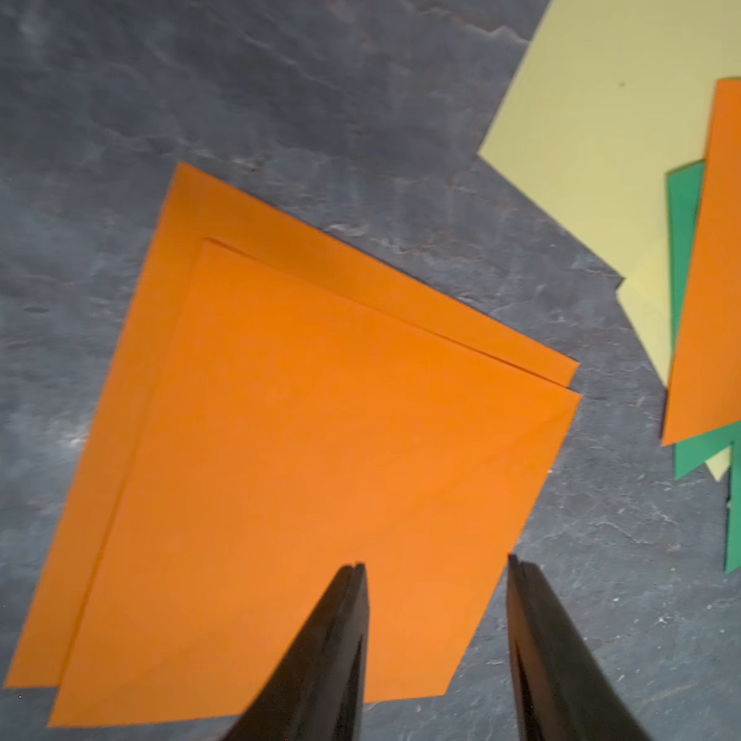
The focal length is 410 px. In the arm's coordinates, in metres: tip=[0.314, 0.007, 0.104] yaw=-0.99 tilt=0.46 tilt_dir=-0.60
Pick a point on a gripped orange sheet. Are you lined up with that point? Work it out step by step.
Gripped orange sheet: at (341, 441)
Where the gripper would land: (341, 426)
Offset right in the picture ≈ -0.001 m
Offset up in the picture ≈ -0.007 m
Picture right, in the arm's axes = (cos(yaw), sin(yaw)) = (cos(-0.99), sin(-0.99)) = (0.549, -0.836)
Picture up, in the arm's axes = (-sin(yaw), cos(yaw)) = (0.836, 0.549)
Move = offset right * picture right + offset up * picture up = -0.001 * (0.549, -0.836) + (-0.007) * (0.836, 0.549) = (-0.006, -0.003) m
New position = tip + move = (0.314, 0.007) + (-0.006, -0.003) = (0.308, 0.004) m
Distance to move = sqrt((-0.006)^2 + (-0.003)^2) = 0.007 m
Lined up (within 0.02 m)? 0.007 < 0.02, so yes
